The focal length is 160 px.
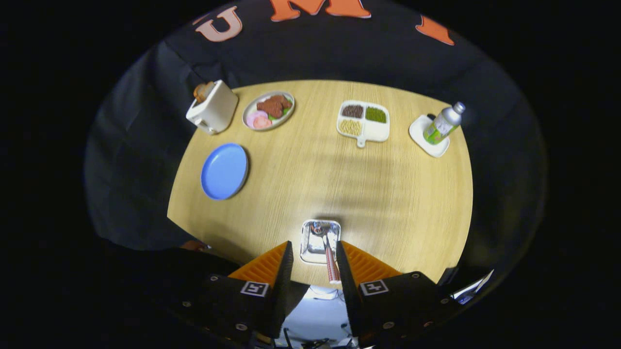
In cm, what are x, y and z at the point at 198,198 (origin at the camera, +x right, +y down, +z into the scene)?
(-41.7, 7.0, 45.7)

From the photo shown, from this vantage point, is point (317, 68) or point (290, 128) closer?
point (290, 128)

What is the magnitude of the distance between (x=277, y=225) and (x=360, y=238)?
208mm

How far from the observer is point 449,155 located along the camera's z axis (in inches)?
13.76

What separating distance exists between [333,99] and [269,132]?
254 mm

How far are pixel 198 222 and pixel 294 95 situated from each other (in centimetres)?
63.1

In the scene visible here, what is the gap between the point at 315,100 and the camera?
0.49 m

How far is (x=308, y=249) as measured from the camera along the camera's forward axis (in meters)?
0.33

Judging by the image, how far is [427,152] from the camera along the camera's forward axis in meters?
0.36

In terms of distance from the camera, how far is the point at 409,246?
0.31 m

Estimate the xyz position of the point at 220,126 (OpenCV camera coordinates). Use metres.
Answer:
(-0.353, -0.237, 0.493)

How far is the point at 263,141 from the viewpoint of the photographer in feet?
1.55

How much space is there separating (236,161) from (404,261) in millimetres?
579

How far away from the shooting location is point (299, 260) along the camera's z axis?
0.35 m

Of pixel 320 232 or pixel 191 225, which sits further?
pixel 191 225

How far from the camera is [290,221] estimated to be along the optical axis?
37.8cm

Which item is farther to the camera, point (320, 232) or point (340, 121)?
point (340, 121)
